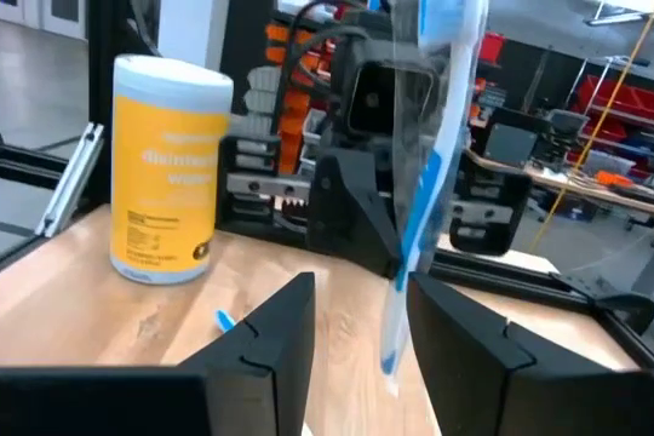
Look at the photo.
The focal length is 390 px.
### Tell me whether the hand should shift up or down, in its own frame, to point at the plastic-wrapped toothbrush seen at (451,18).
up

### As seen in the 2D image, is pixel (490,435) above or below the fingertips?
below

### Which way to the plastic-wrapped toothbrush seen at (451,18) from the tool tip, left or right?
right

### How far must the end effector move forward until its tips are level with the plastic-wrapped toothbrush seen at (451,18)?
~3.0 centimeters

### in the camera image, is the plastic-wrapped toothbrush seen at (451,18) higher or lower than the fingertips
higher

